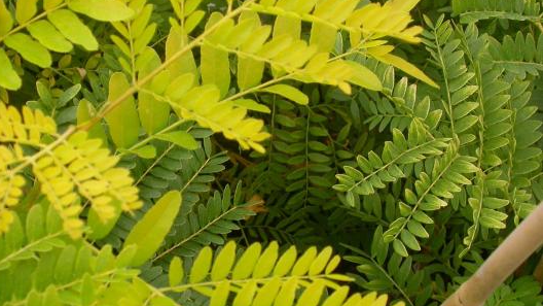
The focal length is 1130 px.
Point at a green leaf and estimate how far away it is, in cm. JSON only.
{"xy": [215, 61], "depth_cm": 47.8}
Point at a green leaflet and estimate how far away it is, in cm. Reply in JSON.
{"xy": [152, 228], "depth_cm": 45.7}
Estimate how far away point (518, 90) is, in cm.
61.9
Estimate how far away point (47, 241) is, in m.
0.438
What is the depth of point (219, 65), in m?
0.478
